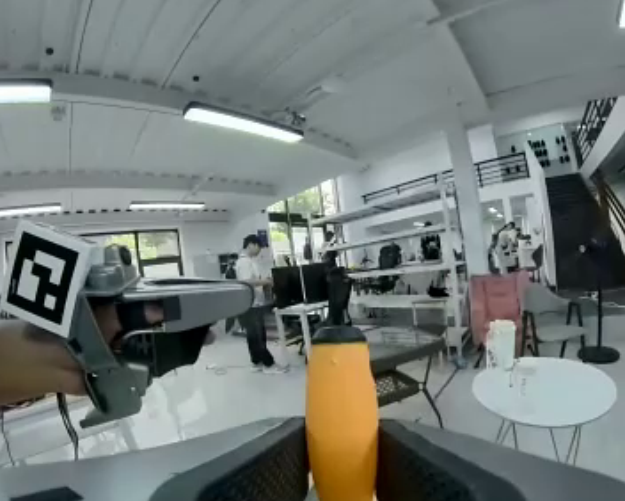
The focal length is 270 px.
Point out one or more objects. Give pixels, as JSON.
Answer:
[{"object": "orange-handled screwdriver", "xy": [341, 446]}]

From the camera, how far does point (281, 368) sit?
323.0 cm

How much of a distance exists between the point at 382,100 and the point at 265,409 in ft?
11.261

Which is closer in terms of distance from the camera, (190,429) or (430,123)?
(190,429)

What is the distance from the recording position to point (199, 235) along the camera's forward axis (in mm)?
6132

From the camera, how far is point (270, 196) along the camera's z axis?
17.675ft

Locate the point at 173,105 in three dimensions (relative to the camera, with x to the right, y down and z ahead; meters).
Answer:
(-1.243, -1.305, 2.210)

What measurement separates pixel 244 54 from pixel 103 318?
2.459 m

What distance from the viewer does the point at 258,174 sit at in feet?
15.617

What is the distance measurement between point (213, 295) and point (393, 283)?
4835 millimetres

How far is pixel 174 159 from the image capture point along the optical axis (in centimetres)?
358.2

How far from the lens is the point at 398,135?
350.4 centimetres

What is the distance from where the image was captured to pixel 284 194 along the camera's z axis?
209.19 inches

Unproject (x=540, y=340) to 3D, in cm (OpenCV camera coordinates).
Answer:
(165.2, 60.7, 148.1)

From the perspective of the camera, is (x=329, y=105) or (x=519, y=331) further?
(x=329, y=105)

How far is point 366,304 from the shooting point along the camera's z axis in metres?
3.333

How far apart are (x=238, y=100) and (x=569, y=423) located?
323.6 cm

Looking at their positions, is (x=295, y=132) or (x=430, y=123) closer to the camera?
(x=295, y=132)
